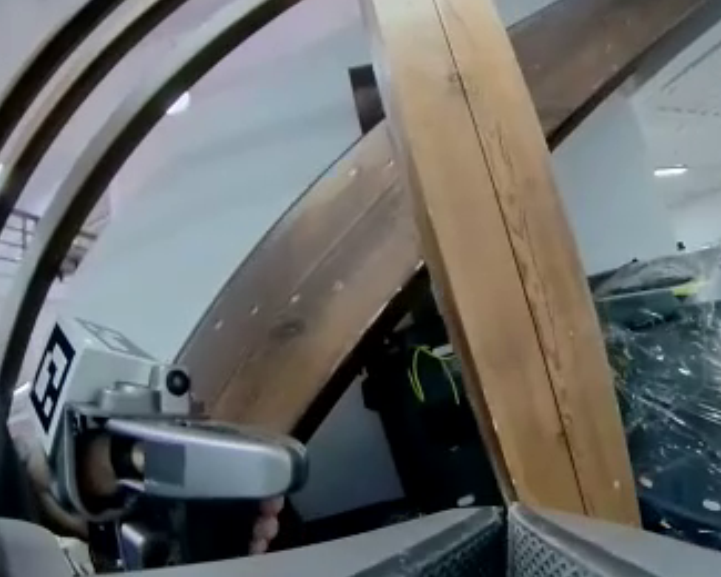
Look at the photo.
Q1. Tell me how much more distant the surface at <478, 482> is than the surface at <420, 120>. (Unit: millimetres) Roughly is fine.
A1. 519 mm

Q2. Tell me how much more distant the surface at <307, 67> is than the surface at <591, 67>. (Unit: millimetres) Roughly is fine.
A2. 1467 mm

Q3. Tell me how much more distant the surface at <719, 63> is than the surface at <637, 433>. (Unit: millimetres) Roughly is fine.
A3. 626 mm

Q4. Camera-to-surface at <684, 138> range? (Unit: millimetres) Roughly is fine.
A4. 2365 mm

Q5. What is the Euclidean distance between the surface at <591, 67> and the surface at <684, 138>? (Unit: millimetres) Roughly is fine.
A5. 3635 mm

